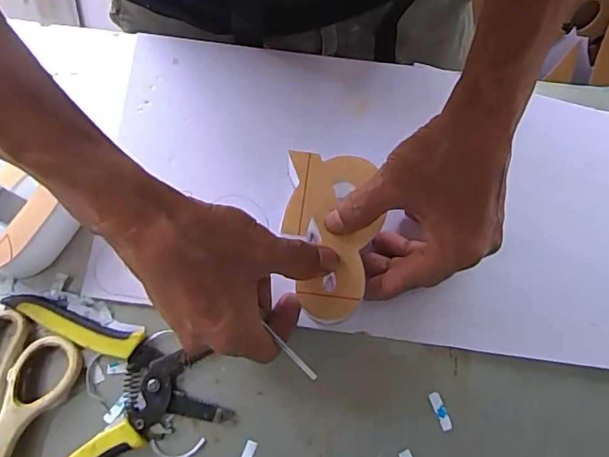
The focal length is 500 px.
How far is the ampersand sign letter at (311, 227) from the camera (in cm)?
33.6
